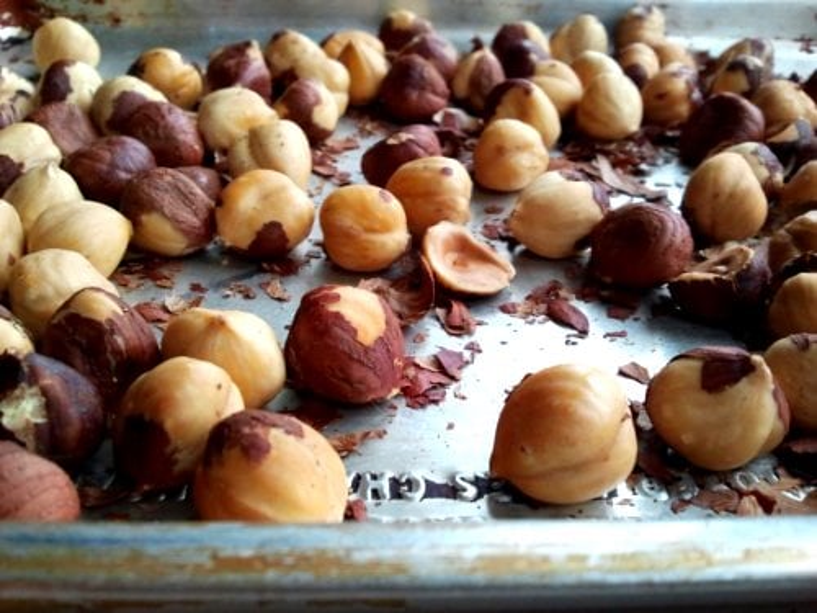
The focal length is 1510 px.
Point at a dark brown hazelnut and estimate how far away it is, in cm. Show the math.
Position in the image: (639, 246)
Edges: (590, 254), (691, 237)
Span in pixels = √((691 − 590)² + (254 − 237)²) = 102 px
True span ≈ 1.3 cm
Depth = focal length × true span / span in pixels = 1510 × 1.3 / 102 = 19.2 cm
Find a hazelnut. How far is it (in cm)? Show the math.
Position in the image: (270, 473)
Edges: (201, 465), (345, 481)
Span in pixels = √((345 − 201)² + (481 − 465)²) = 145 px
True span ≈ 1.4 cm
Depth = focal length × true span / span in pixels = 1510 × 1.4 / 145 = 14.6 cm
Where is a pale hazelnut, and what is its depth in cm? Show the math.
Position in the image: (564, 435)
Edges: (492, 474), (626, 401)
Span in pixels = √((626 − 492)² + (474 − 401)²) = 153 px
True span ≈ 1.6 cm
Depth = focal length × true span / span in pixels = 1510 × 1.6 / 153 = 15.8 cm
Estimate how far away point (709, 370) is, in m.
0.164
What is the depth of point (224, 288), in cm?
19.7
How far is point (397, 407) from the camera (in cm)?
17.5
